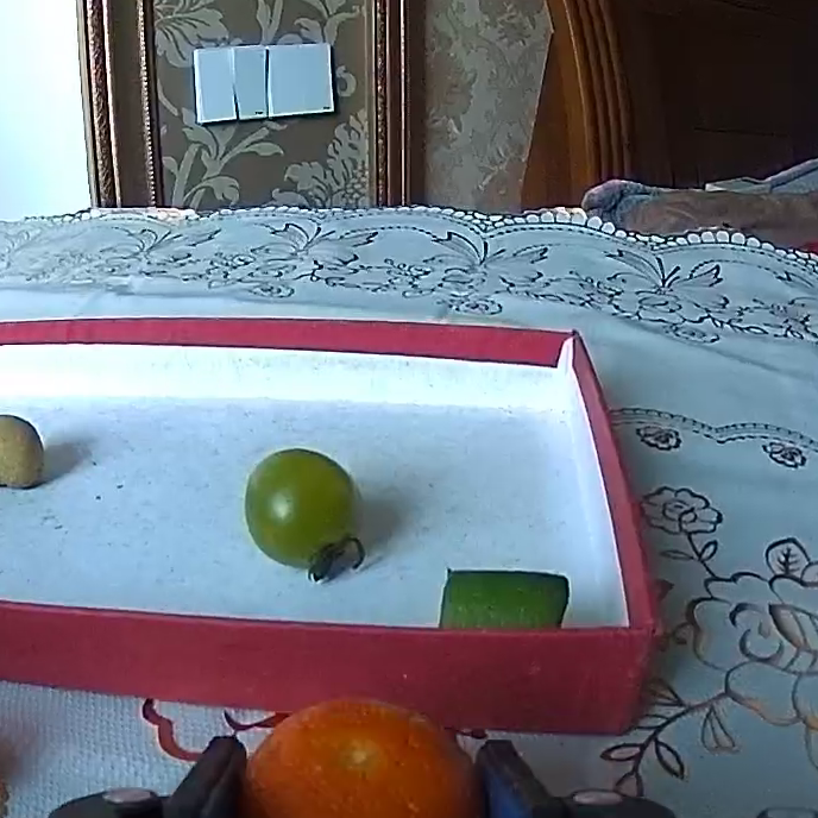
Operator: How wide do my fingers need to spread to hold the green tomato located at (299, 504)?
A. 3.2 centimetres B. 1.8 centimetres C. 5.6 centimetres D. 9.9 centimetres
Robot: A
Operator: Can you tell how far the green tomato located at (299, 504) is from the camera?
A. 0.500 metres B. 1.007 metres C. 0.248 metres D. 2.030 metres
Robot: C
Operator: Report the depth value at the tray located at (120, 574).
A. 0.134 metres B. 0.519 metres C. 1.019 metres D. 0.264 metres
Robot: D
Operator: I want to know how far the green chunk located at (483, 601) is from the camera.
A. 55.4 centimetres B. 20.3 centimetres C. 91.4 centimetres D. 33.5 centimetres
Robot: B
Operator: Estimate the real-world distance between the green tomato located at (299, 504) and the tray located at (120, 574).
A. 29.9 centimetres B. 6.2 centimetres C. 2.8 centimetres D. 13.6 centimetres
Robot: B
